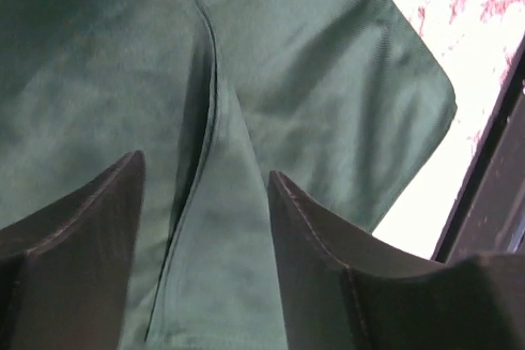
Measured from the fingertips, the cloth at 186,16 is 0.07 metres away.
